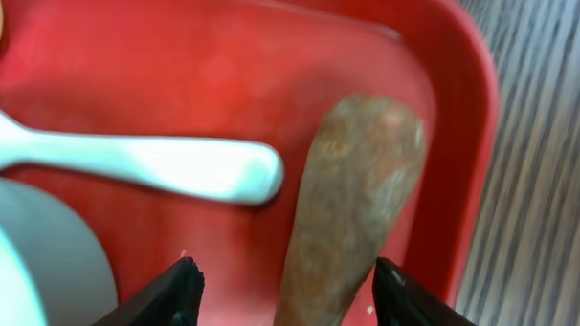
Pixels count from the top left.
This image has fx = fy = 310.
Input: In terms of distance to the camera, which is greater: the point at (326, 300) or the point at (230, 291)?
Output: The point at (230, 291)
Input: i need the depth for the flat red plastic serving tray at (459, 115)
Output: 10.7 centimetres
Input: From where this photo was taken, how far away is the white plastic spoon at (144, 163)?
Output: 11.9 centimetres
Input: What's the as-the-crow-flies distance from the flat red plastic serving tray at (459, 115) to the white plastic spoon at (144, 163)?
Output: 11.6 centimetres
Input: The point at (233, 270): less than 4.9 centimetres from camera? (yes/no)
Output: No
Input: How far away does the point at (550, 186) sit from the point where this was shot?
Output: 11.4 centimetres
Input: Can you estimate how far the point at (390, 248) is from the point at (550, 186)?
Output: 6.3 centimetres
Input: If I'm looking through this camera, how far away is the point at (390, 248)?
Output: 11.7 centimetres
